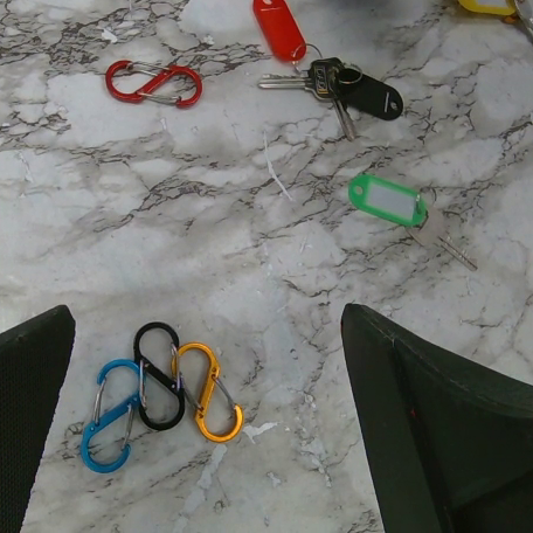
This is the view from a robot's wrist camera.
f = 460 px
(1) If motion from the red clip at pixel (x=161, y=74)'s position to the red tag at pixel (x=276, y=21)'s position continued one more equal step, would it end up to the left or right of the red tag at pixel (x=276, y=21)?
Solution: right
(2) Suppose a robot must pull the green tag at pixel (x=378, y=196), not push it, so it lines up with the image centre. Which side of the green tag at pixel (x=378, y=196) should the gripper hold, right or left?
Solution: left
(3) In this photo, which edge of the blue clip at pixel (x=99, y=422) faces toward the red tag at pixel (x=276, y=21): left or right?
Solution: right
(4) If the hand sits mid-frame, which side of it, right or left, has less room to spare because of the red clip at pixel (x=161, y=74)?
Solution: left
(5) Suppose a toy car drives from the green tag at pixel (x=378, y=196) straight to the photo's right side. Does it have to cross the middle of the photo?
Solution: no
